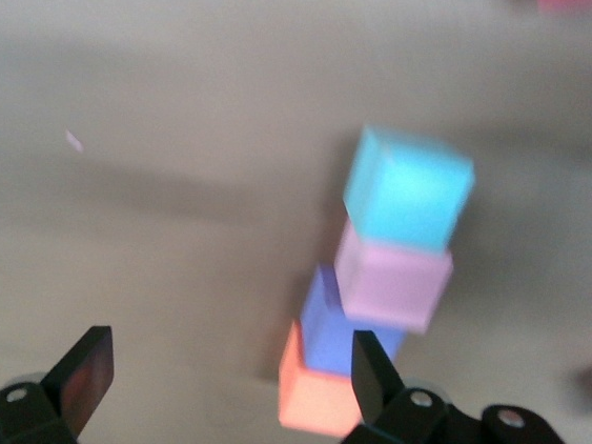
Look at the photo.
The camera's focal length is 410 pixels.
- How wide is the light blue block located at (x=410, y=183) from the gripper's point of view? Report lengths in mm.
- approximately 83 millimetres
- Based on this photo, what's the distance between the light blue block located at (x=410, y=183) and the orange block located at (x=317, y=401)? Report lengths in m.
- approximately 0.193 metres
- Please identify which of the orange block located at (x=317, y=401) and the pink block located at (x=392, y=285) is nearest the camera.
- the pink block
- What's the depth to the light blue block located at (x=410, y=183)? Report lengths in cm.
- approximately 25.5 centimetres
